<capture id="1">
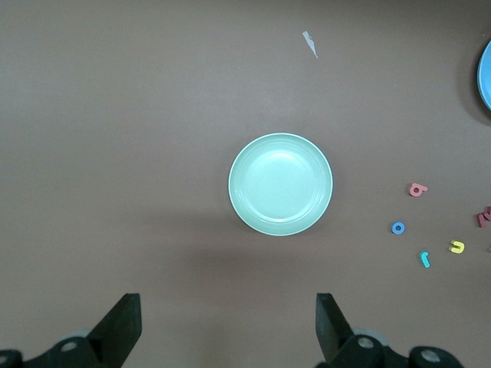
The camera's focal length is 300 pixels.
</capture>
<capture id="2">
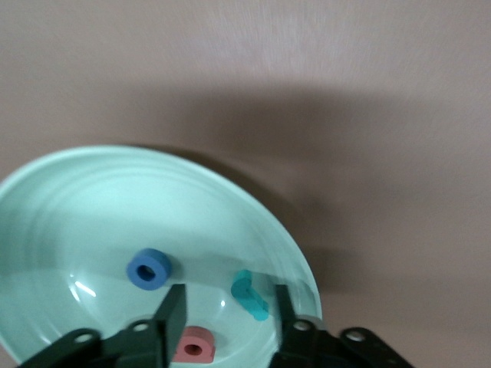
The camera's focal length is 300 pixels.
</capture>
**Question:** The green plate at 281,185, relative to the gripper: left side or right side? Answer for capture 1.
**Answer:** Right.

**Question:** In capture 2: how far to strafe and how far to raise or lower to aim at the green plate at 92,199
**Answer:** 75mm left, 56mm up.

